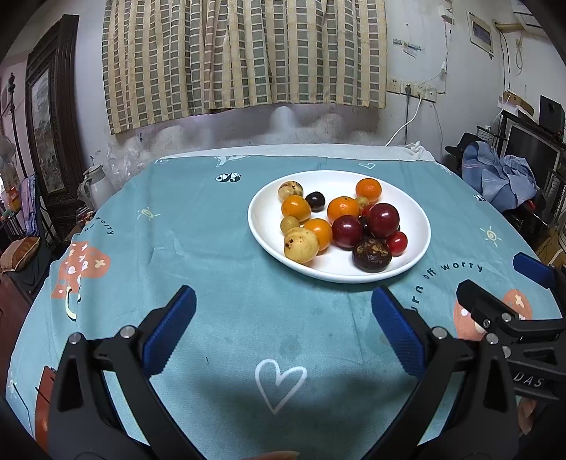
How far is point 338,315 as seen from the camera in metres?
0.194

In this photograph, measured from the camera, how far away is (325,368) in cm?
15.3

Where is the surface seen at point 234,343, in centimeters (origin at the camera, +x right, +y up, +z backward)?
(-4.4, -10.9, -17.4)

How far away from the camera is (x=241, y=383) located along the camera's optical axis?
0.472 feet

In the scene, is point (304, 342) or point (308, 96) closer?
point (304, 342)

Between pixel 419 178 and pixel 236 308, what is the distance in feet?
1.507

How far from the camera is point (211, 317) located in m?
0.195

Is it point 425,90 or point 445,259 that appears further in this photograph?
point 425,90

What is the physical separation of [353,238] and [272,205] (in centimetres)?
13.8

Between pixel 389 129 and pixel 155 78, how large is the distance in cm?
126.9

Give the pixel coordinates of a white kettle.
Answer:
[96, 184]

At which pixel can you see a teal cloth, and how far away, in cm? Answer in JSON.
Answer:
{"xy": [198, 248], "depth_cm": 27.5}

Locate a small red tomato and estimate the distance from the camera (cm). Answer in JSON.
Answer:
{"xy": [397, 242], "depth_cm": 23.4}

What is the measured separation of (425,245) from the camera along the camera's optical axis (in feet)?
0.712

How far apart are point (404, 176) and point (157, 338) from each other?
0.506m

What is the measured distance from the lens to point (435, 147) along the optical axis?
1.024 metres

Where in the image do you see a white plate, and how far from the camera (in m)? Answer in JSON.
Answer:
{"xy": [417, 219], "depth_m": 0.274}

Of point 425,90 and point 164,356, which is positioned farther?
point 425,90

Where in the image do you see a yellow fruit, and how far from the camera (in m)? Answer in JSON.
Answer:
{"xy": [301, 244], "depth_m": 0.208}

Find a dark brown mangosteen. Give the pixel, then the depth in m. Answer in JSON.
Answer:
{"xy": [371, 254], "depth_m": 0.219}

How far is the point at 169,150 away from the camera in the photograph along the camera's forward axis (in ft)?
3.422

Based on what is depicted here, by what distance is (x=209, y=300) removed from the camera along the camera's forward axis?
0.212 metres

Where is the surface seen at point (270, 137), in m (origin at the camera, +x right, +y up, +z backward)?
(-0.062, 0.441, -1.042)
